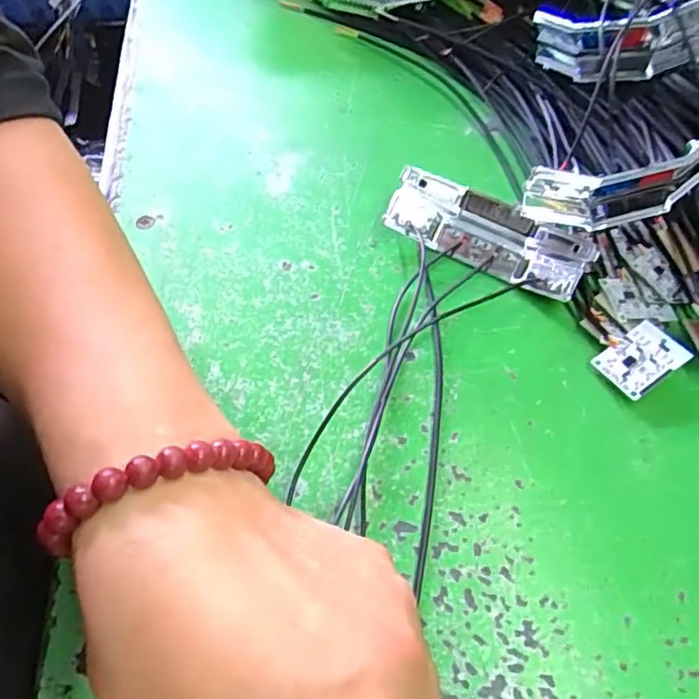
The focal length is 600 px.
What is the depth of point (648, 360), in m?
0.26
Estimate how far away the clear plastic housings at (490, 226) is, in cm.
29.5
